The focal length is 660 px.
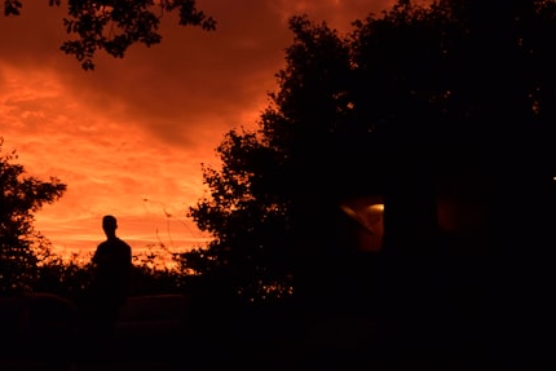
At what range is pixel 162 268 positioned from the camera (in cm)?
3369

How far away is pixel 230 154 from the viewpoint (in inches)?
1348

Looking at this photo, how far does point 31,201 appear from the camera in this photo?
36.6 m

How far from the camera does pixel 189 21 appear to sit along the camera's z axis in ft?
35.2

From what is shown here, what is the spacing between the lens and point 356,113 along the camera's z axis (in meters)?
31.1

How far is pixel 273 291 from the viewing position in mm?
33506

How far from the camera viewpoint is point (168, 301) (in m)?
13.9
